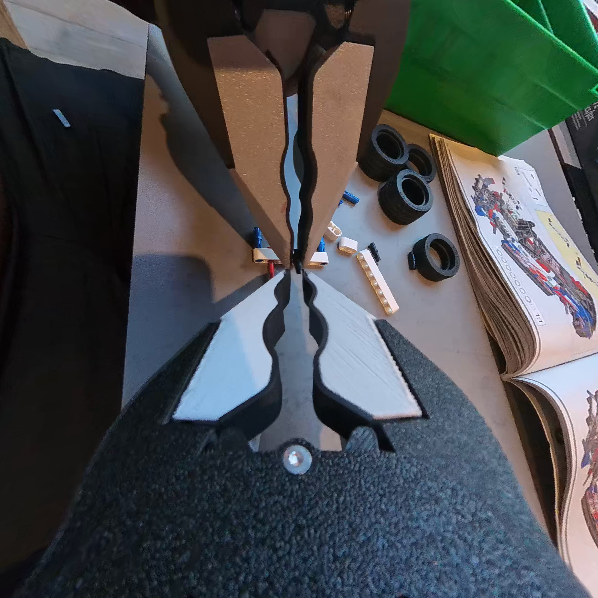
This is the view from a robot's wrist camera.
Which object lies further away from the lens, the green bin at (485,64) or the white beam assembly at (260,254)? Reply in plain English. Of the green bin at (485,64) and the white beam assembly at (260,254), the one sitting further away is the green bin.
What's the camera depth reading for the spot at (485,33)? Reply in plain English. The image puts the spot at (485,33) at a depth of 19.7 cm.
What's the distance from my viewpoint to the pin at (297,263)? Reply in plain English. Relative to the camera, the pin at (297,263) sits at a depth of 15.0 cm.
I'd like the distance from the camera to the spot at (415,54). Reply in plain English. The camera depth at the spot at (415,54) is 21.3 cm.
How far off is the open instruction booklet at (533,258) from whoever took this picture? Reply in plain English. The z-distance from the camera to the open instruction booklet at (533,258) is 26.4 cm.
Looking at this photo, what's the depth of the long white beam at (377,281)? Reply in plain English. From the viewpoint of this photo, the long white beam at (377,281) is 19.6 cm away.
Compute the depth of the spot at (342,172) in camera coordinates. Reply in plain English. From where the picture was taken, the spot at (342,172) is about 12.2 cm away.
